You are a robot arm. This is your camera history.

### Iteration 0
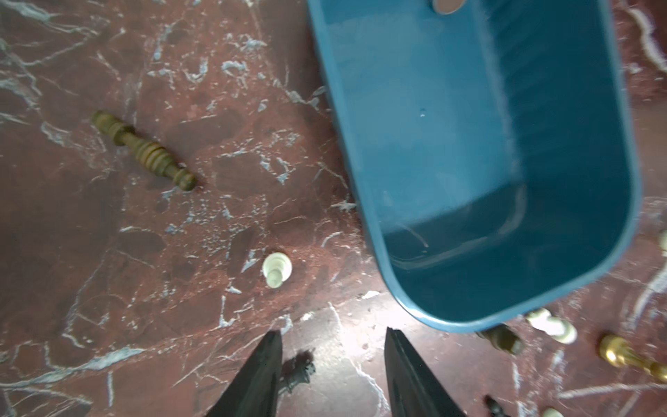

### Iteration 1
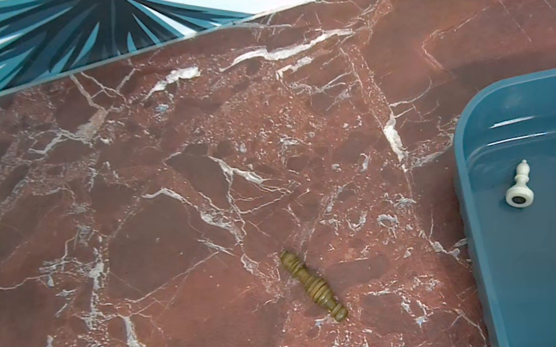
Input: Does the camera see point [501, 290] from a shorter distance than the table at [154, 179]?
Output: Yes
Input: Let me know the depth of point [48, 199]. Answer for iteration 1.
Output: Approx. 15.2 inches
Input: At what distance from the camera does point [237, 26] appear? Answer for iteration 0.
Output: Approx. 6.4 inches
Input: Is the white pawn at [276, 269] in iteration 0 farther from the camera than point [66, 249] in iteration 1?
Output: No
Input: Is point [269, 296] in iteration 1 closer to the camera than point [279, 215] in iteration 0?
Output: No
